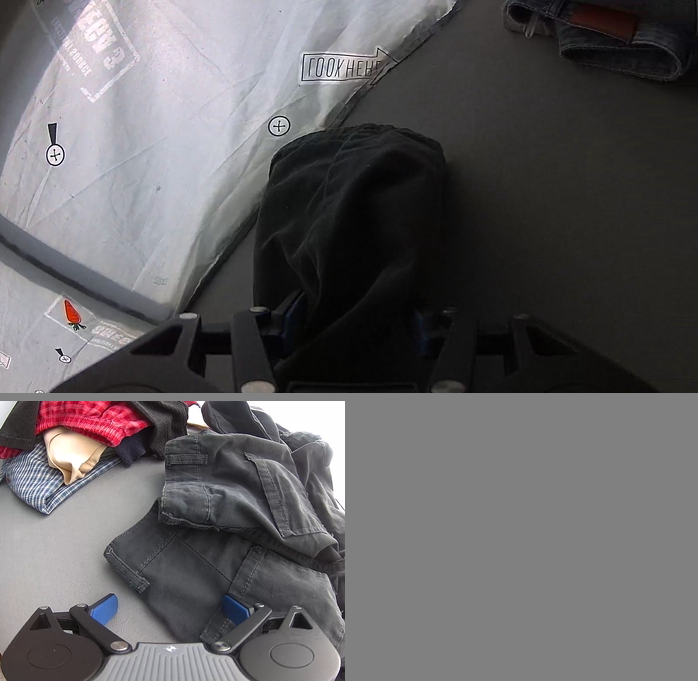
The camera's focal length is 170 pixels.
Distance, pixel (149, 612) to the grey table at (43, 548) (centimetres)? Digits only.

15.0

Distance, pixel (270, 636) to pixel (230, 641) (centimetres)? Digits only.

1.9

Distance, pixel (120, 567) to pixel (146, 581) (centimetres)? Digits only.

2.8

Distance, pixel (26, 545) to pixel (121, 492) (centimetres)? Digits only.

15.0

